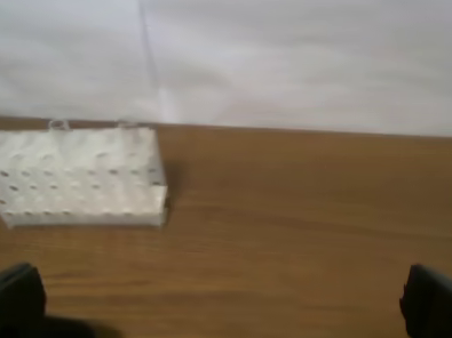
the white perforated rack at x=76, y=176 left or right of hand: left
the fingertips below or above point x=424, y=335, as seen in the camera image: above
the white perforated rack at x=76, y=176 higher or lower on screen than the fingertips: higher
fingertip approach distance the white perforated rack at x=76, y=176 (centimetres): 23
